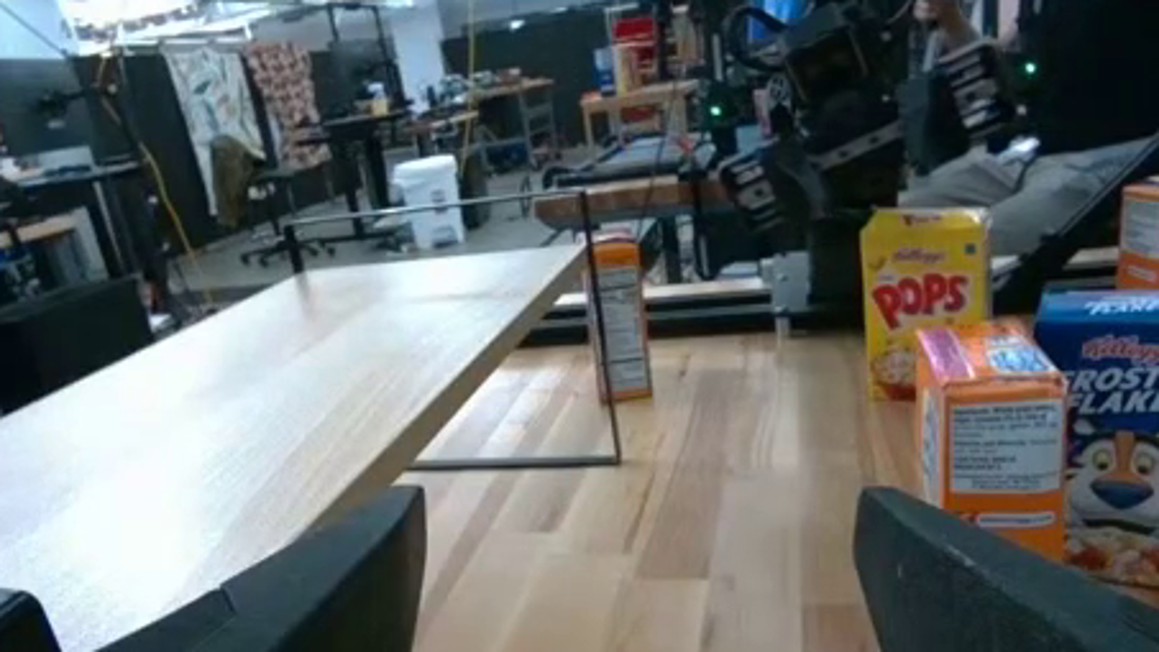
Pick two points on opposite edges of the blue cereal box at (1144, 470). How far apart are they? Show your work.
Physical size ≈ 12.5 cm
Edge pixels: (1144, 292), (1144, 586)
Size in pixels = 586 − 292 = 294 px
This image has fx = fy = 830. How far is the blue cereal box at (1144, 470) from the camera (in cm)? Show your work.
Distance from the camera = focal length × physical size ÷ size in pixels = 830 × 12.5 ÷ 294 = 35.3 cm
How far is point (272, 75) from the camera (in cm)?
442.2
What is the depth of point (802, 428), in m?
0.554
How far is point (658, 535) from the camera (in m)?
0.458
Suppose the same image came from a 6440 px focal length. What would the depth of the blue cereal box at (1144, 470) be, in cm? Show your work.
Distance from the camera = focal length × physical size ÷ size in pixels = 6440 × 12.5 ÷ 294 = 273.8 cm
